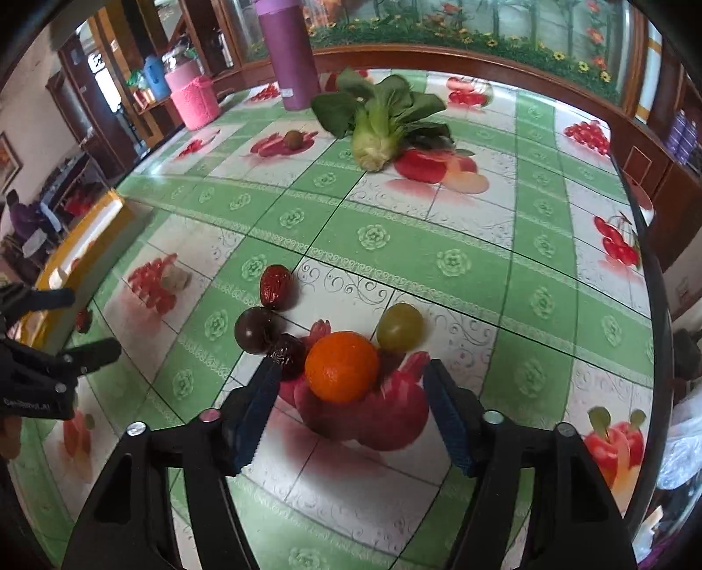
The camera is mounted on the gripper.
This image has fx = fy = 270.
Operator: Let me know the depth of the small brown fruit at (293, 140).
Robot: 254 mm
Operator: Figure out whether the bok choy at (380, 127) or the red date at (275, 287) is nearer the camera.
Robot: the red date
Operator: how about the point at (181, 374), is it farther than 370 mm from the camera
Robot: no
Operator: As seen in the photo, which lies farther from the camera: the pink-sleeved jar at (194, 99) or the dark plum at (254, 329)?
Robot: the pink-sleeved jar
